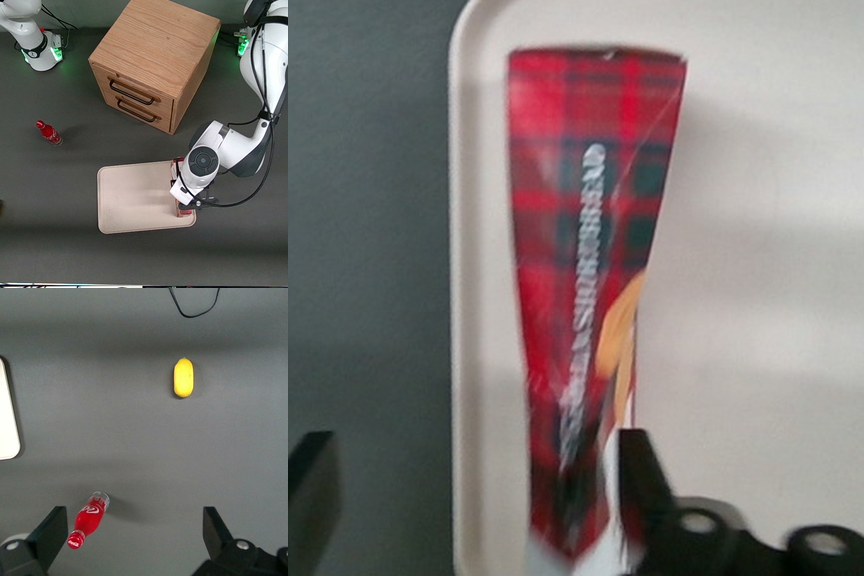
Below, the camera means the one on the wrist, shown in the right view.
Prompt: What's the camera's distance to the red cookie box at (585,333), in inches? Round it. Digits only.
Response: 6

